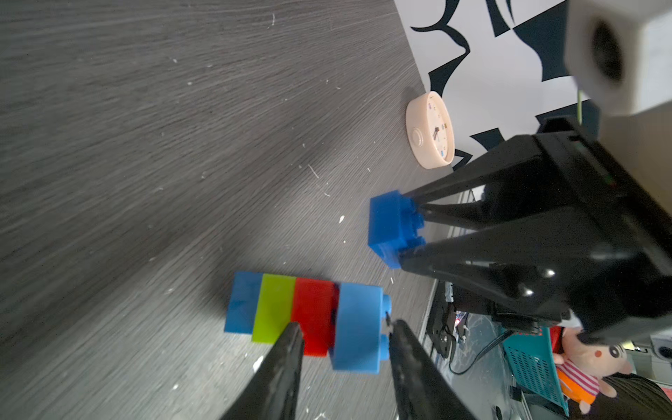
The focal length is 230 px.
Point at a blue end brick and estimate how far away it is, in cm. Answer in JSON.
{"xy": [395, 221], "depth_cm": 11.7}
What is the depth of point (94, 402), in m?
0.109
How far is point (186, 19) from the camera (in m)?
0.163
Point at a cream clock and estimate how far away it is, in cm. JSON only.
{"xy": [428, 118], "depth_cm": 37.8}
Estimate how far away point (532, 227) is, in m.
0.097
